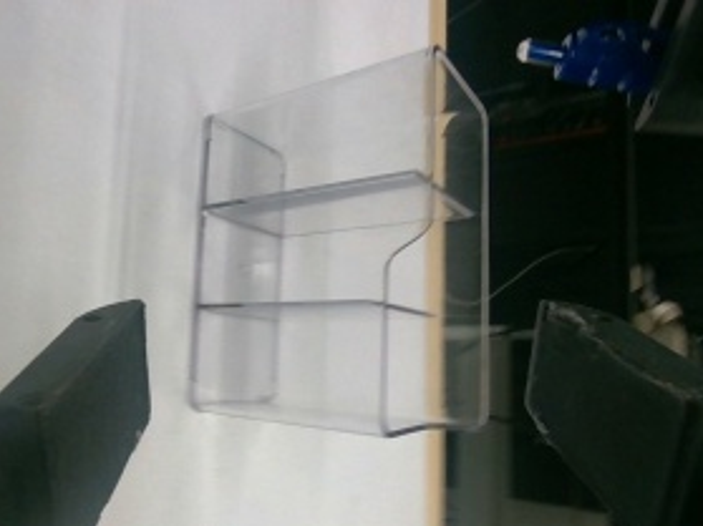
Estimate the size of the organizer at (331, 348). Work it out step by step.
Actual size ≈ 12.1 cm
Edge pixels: (340, 76), (340, 429)
Apparent size = 429 - 76 = 353 px
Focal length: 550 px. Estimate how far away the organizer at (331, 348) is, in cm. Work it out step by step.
Depth = focal length * actual size / apparent size = 550 * 12.1 / 353 = 18.9 cm
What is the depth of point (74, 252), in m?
0.18
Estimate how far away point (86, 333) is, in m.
0.08
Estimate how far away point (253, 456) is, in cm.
25.4
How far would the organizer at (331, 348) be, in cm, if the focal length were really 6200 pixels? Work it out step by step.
Depth = focal length * actual size / apparent size = 6200 * 12.1 / 353 = 212.5 cm
